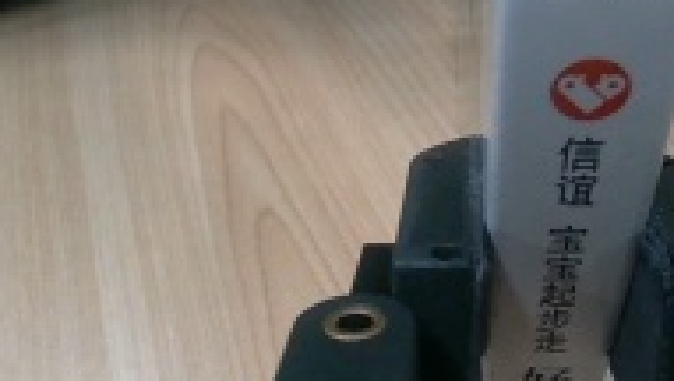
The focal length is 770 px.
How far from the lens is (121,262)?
217 millimetres

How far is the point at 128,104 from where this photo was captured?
0.267 m

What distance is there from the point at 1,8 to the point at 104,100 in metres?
0.084

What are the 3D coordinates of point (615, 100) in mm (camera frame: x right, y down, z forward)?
(24, -8, 64)

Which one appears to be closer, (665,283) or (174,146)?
(665,283)

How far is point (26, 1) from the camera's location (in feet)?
1.060

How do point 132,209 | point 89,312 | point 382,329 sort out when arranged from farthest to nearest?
point 132,209, point 89,312, point 382,329

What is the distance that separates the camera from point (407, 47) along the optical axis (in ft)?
0.877

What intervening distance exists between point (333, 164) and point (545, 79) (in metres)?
0.169

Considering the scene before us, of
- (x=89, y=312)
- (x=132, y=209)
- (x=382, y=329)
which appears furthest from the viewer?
(x=132, y=209)

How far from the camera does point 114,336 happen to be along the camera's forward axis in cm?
20.1

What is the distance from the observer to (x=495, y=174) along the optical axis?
0.072 meters

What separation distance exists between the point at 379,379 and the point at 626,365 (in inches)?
1.30

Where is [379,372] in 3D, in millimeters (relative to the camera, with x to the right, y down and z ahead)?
(4, 15, 65)

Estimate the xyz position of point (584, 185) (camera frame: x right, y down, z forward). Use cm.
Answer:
(2.4, -0.1, 7.1)

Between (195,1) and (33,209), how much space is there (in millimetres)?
110

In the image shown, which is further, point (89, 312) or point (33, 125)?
point (33, 125)

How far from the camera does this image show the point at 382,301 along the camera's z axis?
0.243 ft

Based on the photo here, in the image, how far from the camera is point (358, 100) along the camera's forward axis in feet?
0.822

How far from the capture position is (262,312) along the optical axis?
0.198m

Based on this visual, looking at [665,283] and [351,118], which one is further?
[351,118]

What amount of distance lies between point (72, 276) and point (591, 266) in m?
0.169
